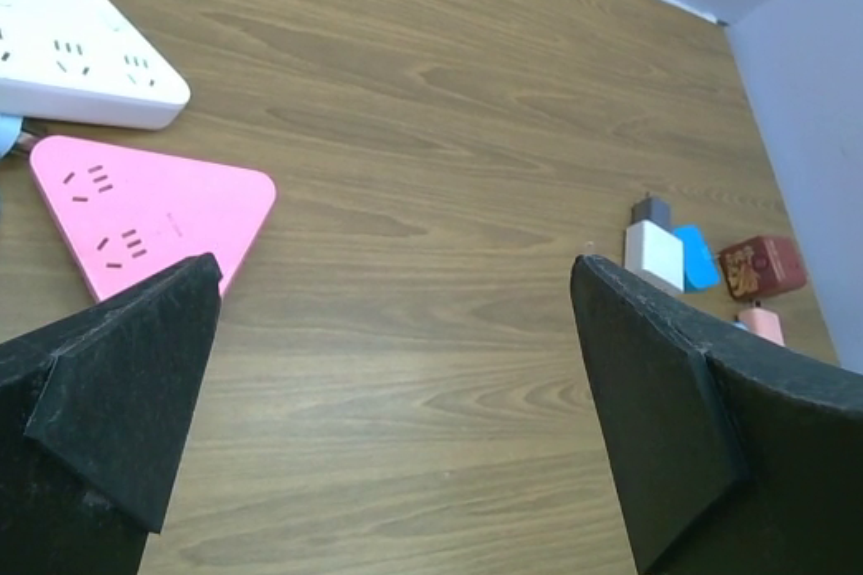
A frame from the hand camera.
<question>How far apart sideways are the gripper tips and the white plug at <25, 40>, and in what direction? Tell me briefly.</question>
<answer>Roughly 20.1 cm left.</answer>
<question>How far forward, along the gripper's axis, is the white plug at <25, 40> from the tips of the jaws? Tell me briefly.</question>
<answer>Roughly 19.5 cm ahead of the tips.</answer>
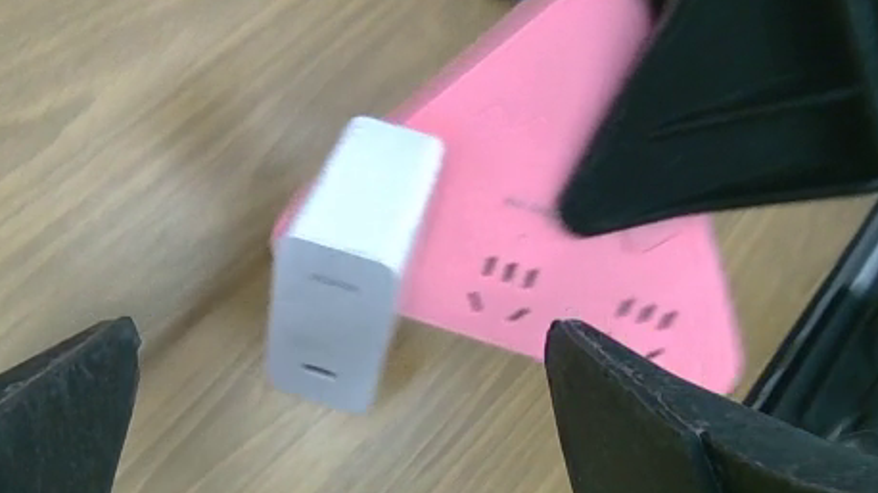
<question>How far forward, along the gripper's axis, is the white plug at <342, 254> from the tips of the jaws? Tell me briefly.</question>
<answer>Roughly 1.9 cm ahead of the tips.</answer>
